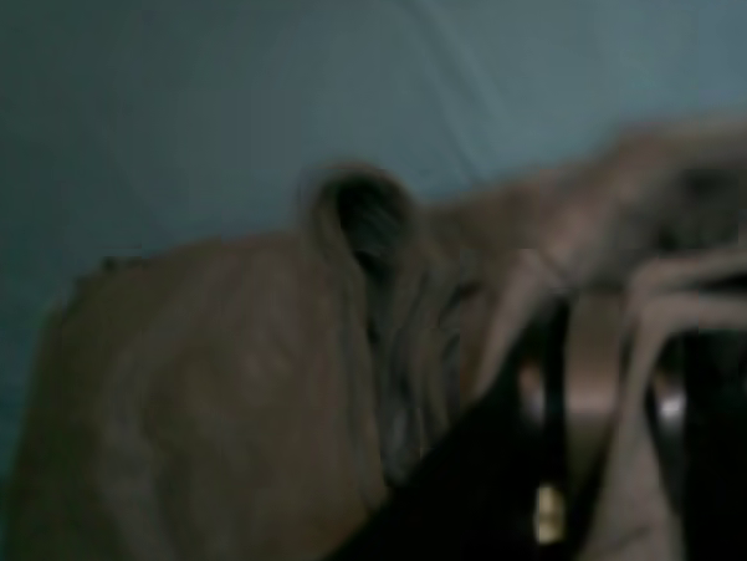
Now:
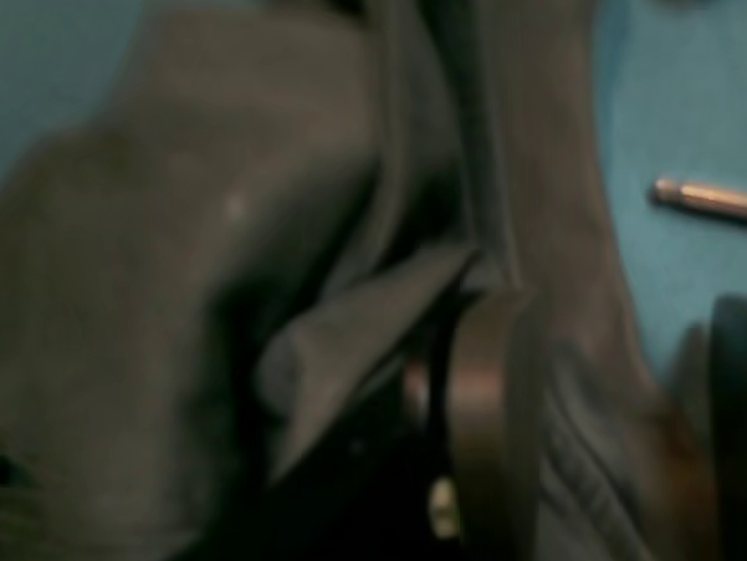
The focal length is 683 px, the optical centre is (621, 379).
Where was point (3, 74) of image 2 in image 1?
[622, 62]
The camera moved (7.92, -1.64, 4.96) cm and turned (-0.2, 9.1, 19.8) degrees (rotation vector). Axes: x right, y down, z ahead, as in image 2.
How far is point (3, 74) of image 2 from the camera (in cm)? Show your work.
Match in image 1: (622, 62)
Lens distortion: too large to triangulate
Estimated depth ≈ 15.8 cm
